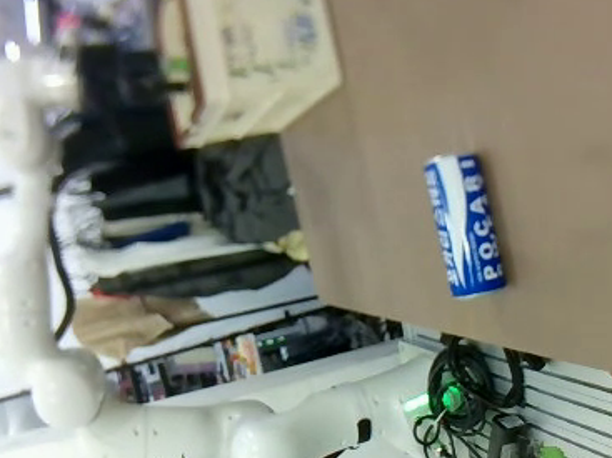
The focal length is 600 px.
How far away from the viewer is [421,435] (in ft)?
3.182

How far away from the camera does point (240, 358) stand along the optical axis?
2.566 meters

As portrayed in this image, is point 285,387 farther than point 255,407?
Yes

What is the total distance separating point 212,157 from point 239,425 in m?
1.138

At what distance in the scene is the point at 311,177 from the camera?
3.520ft

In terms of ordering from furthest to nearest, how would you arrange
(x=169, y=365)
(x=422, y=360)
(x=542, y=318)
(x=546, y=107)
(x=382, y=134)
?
(x=169, y=365)
(x=422, y=360)
(x=382, y=134)
(x=542, y=318)
(x=546, y=107)

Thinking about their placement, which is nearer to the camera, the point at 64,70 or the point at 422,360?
the point at 64,70

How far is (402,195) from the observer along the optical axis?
736mm

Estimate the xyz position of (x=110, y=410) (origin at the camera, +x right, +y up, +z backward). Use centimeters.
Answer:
(-31.0, -28.1, -89.5)

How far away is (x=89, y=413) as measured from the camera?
85.4cm

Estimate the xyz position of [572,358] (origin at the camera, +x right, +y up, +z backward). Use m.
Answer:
(0.227, -0.109, -0.475)

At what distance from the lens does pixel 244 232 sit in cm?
186.3

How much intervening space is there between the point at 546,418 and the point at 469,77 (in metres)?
0.490

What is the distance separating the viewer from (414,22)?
616 millimetres

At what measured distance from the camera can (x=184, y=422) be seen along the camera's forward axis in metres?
0.913

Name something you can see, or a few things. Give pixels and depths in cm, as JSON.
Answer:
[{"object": "blue can", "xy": [466, 222], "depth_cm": 53.7}]

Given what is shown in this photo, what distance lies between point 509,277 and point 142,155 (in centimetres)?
152.9

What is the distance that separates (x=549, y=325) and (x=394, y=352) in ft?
5.962
